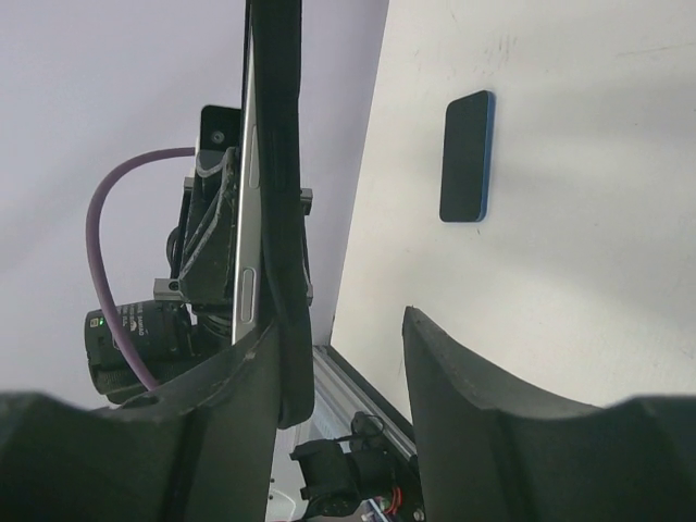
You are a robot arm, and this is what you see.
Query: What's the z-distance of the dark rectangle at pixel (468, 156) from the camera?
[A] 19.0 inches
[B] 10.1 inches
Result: [A] 19.0 inches
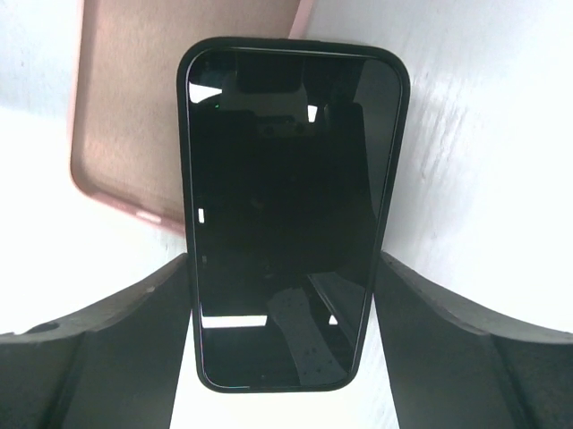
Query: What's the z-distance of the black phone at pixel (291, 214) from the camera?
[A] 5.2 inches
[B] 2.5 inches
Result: [A] 5.2 inches
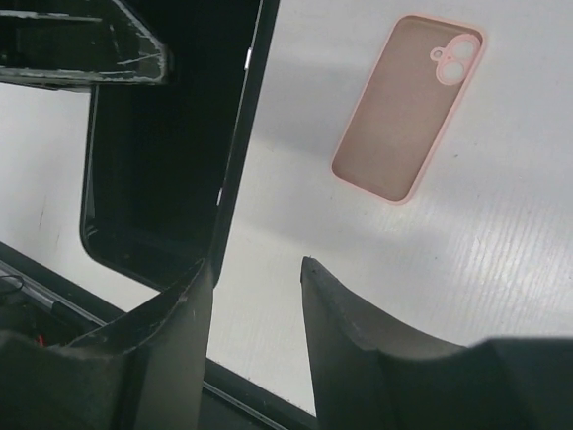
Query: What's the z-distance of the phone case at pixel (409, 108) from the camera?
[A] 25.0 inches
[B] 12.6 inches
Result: [B] 12.6 inches
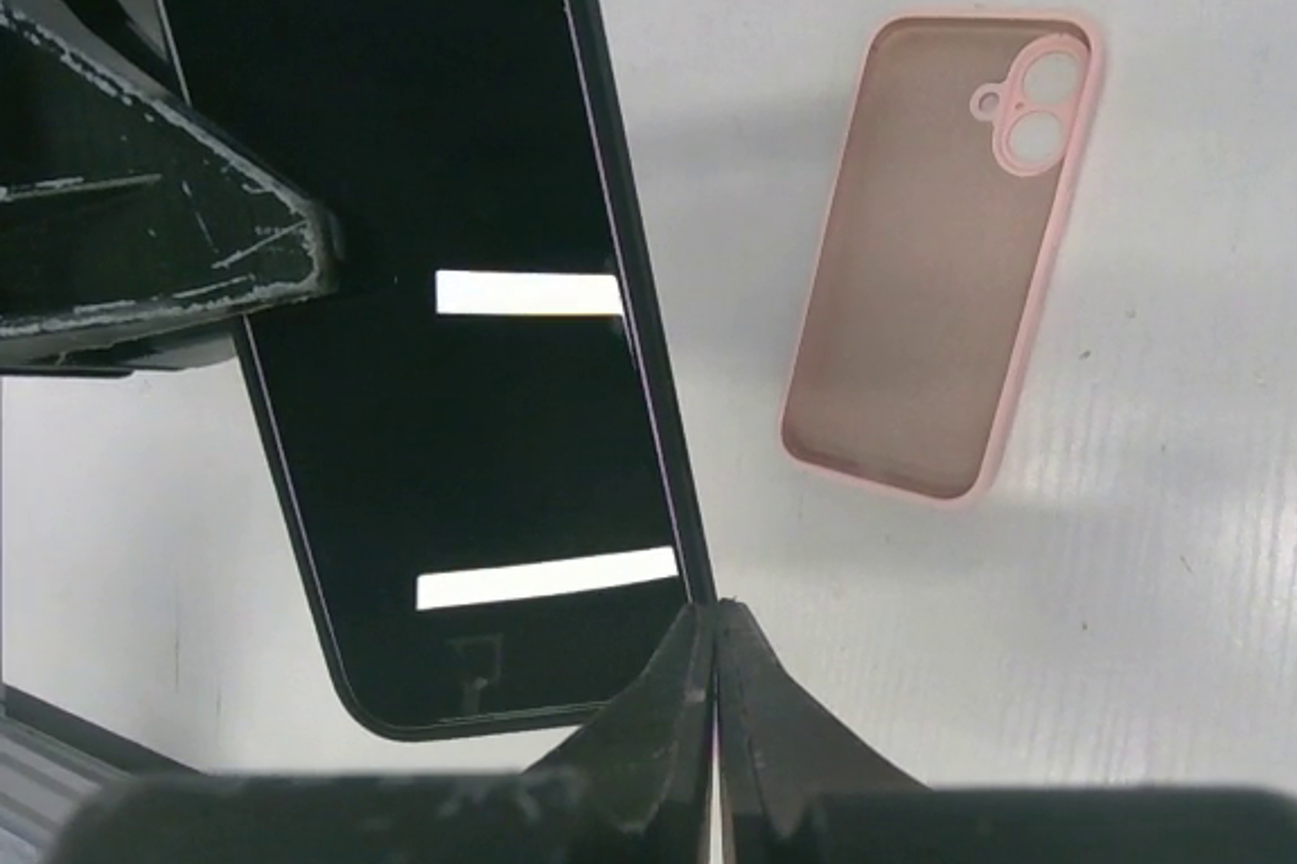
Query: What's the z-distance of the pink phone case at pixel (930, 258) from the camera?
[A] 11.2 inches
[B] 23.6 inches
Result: [A] 11.2 inches
